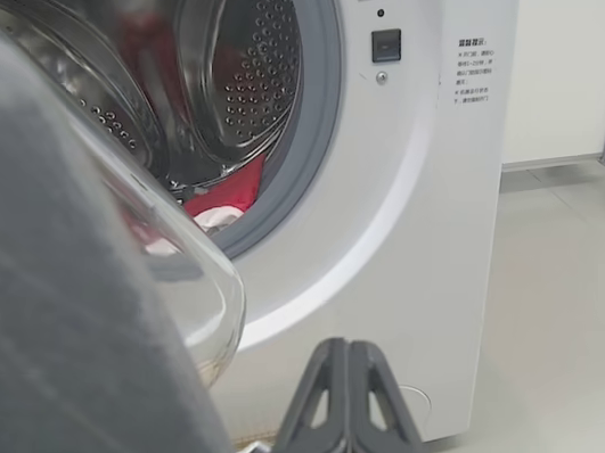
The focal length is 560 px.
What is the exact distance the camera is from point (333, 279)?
486 millimetres

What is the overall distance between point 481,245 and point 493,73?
0.488ft

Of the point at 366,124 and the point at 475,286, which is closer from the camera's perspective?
the point at 366,124

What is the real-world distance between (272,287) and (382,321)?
10.7 centimetres

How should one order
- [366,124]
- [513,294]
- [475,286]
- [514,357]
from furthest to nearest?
[513,294]
[514,357]
[475,286]
[366,124]

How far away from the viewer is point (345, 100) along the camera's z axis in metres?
0.426

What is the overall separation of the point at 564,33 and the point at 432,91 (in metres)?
0.751

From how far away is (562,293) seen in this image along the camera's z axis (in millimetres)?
869

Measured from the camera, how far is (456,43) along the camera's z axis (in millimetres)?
398

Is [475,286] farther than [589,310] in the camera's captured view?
No

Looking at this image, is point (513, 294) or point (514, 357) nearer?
point (514, 357)

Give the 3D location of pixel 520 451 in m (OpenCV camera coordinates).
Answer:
(0.260, 0.268, 0.616)

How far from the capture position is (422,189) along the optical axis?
1.474 feet

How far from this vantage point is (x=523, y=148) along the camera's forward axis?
112.0 cm

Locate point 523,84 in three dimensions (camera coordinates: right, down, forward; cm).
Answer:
(41.8, -26.7, 105.4)

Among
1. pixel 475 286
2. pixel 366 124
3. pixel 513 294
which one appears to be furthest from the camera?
pixel 513 294

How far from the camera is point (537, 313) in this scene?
831 mm

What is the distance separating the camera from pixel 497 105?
426 mm

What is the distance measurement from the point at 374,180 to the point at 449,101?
0.275 feet

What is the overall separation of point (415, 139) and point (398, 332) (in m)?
0.186

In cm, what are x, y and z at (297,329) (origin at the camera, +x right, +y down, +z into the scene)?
(-0.3, 9.3, 49.4)

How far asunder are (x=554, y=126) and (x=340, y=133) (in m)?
0.835

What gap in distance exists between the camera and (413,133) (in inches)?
17.29
